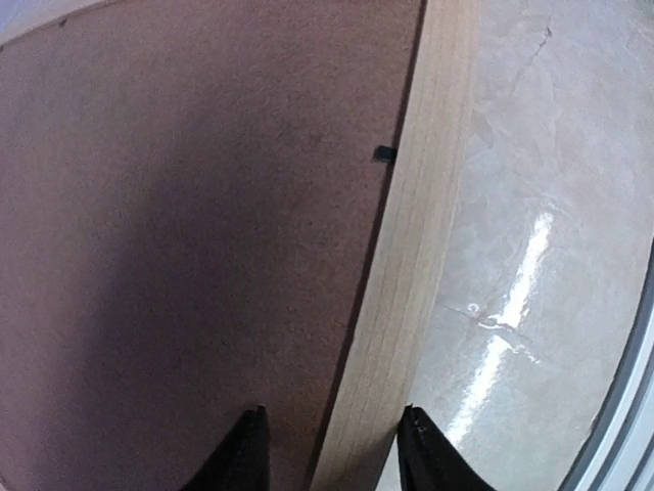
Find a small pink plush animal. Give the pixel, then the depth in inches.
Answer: no small pink plush animal in view
What's the depth of the brown board seen at x=153, y=256 in this frame, in inches? No need to be exact. Leave out the unit.
Answer: 5
Any idea how far the spot at pixel x=288, y=471 is from the spot at pixel x=430, y=349, in inches? No need to be exact. Leave out the unit.
Answer: 3
Depth of the spot at pixel x=510, y=434 from the viewer, in inches? No need to be exact. Leave out the unit.
Answer: 6
